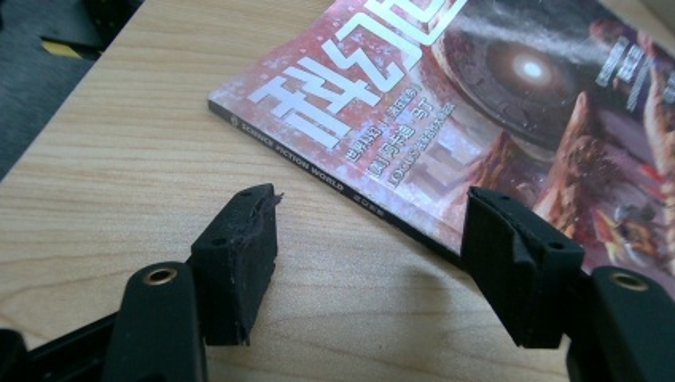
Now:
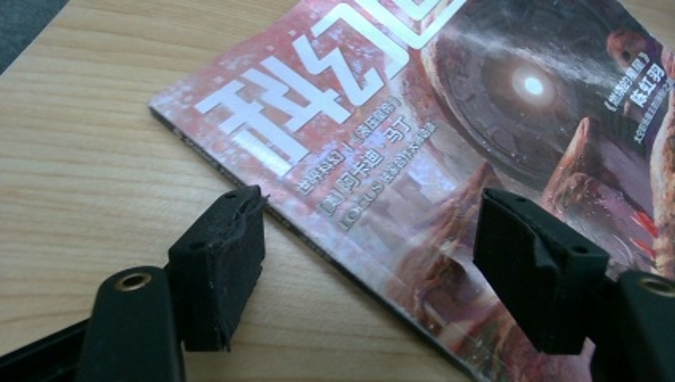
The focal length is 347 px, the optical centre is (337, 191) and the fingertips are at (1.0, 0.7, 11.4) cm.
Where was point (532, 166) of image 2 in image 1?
[543, 132]
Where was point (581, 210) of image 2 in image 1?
[593, 165]
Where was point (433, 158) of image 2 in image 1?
[457, 129]
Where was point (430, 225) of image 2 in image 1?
[465, 181]
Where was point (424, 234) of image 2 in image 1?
[461, 188]
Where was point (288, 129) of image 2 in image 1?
[330, 112]
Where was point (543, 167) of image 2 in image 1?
[553, 133]
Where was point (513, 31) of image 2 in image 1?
[508, 26]
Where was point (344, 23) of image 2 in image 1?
[363, 28]
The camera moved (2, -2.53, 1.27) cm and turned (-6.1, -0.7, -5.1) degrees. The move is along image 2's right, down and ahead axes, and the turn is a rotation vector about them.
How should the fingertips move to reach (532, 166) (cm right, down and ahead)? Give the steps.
In image 1: (543, 132)
Lens distortion: small
Without the rotation = (543, 132) rotated by (6.1, 0.7, 5.1) degrees = (560, 112)
Disparity in y = 112 - 166 = -54 px
Pixels from centre = 112 - 191 = -79 px
Depth = (focal length * move down - pixels from centre * move ahead) / disparity = (347 * (-2.53) - (-79) * 1.27) / (-54) = (-877.91 - (-100.33)) / (-54) = -777.58 / (-54) = 14.4 cm
Right of the camera = (x - centre x) * depth / focal length = (532 - 337) * 14.4 / 347 = 8.1 cm
Down from the camera = (y - centre y) * depth / focal length = (166 - 191) * 14.4 / 347 = -1.0 cm
From the fingertips = (right, down, depth) - fingertips = (8.1, -1.0, 14.4) - (1.0, 0.7, 11.4) = (7.1, -1.7, 3.0) cm
Would closing now pinch that exact spot? no
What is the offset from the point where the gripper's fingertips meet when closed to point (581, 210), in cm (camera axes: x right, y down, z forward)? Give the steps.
In image 1: (593, 165)
Lens distortion: small
Without the rotation = (593, 165) rotated by (6.1, 0.7, 5.1) degrees = (605, 151)
Disparity in y = 151 - 210 = -59 px
Pixels from centre = 151 - 191 = -40 px
Depth = (focal length * move down - pixels from centre * move ahead) / disparity = (347 * (-2.53) - (-40) * 1.27) / (-59) = (-877.91 - (-50.8)) / (-59) = -827.11 / (-59) = 14.0 cm
Right of the camera: about 10.0 cm
Down from the camera: about 0.8 cm
From the fingertips = (right, down, depth) - fingertips = (10.0, 0.8, 14.0) - (1.0, 0.7, 11.4) = (9.0, 0.1, 2.6) cm
Would closing now pinch that exact spot? no
